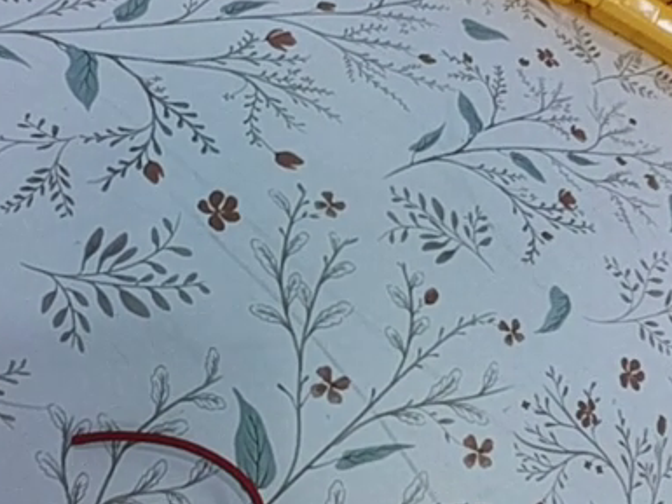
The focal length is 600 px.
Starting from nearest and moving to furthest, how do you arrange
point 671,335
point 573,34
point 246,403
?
point 246,403 → point 671,335 → point 573,34

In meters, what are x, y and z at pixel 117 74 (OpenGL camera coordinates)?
(-0.097, 0.079, -0.244)

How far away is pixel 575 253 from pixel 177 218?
0.603 ft

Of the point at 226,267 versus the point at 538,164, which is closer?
the point at 226,267

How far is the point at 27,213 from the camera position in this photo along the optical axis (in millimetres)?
203

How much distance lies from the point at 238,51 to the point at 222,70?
16mm

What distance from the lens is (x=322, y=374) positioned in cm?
20.9

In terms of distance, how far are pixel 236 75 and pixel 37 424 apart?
17.3 cm

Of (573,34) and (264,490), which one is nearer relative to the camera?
(264,490)

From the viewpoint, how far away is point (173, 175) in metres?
0.23

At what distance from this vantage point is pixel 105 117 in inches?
9.13

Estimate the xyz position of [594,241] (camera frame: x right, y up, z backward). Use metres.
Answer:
(0.130, 0.005, -0.280)

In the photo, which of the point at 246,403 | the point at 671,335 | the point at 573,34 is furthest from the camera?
the point at 573,34

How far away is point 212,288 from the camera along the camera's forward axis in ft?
0.70

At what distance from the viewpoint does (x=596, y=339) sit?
0.25 m

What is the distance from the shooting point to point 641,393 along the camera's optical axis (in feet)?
0.81

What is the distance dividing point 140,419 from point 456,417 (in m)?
0.11

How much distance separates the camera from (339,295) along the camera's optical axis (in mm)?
226

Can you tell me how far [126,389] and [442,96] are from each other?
0.21 metres

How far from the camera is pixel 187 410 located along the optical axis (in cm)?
19.0

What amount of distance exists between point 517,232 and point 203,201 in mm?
142

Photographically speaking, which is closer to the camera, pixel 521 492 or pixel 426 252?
pixel 521 492

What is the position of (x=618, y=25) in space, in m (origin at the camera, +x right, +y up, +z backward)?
(0.205, 0.161, -0.375)
